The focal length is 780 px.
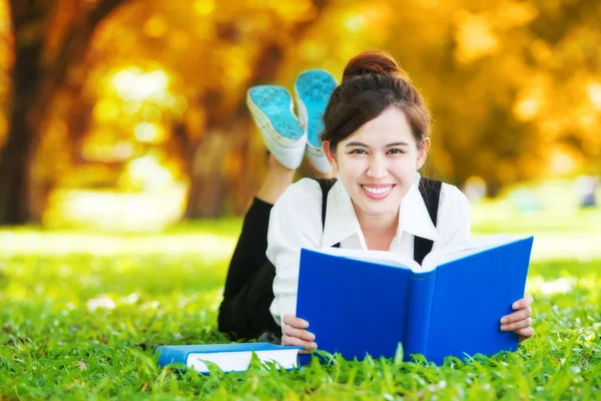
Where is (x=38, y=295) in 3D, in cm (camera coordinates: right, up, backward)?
(-216, -78, -644)

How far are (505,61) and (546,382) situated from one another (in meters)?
16.7

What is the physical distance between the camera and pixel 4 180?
14.9m

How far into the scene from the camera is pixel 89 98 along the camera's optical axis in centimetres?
2025

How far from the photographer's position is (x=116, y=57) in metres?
16.9

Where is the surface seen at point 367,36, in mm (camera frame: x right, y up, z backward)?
(1657, 4075, -19438)

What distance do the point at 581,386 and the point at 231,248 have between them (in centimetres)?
895

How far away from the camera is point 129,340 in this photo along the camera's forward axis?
4059 millimetres

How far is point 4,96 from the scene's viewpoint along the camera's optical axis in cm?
1745

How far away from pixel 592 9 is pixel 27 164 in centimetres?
1105

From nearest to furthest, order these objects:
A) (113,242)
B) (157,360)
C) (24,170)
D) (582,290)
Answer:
(157,360) < (582,290) < (113,242) < (24,170)

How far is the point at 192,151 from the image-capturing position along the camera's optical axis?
2073 centimetres

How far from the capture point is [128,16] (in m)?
13.9

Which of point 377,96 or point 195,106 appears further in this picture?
point 195,106

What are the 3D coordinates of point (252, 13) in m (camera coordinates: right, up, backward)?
(-0.84, 3.29, -13.76)

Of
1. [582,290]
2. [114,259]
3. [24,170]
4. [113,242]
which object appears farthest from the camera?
[24,170]

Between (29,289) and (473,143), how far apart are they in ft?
84.4

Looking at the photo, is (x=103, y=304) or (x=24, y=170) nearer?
(x=103, y=304)

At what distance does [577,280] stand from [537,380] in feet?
12.4

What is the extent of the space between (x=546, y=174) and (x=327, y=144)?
3368cm

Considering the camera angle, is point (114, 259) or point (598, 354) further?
point (114, 259)

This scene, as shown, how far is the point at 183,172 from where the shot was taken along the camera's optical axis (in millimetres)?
21625

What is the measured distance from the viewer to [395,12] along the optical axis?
1700 centimetres
